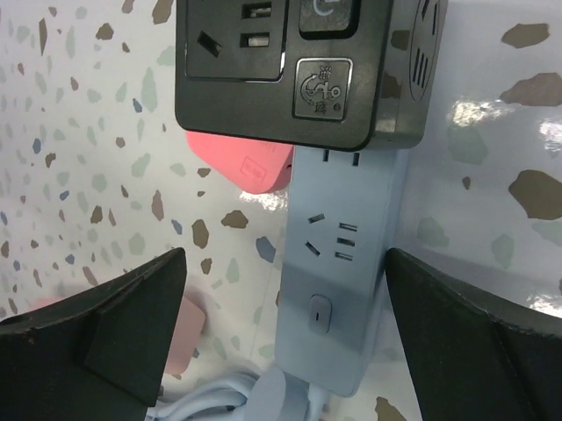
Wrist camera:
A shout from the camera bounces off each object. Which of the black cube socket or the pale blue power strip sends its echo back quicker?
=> The black cube socket
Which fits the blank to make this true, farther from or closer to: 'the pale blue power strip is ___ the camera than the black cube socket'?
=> Farther from
